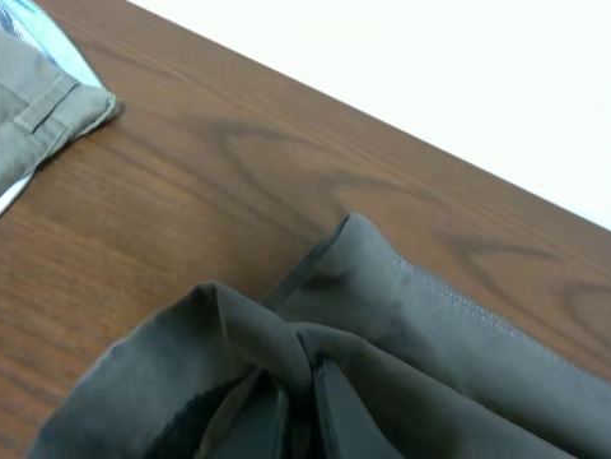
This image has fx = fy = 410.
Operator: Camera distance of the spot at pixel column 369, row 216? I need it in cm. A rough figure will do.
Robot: 30
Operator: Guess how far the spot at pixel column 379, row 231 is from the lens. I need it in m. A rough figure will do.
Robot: 0.29
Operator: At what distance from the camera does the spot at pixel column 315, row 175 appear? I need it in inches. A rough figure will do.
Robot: 12
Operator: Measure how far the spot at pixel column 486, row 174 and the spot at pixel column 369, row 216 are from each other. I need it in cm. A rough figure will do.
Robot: 15
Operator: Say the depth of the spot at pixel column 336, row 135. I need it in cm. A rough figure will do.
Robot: 33
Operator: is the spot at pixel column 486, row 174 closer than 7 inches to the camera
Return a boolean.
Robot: false
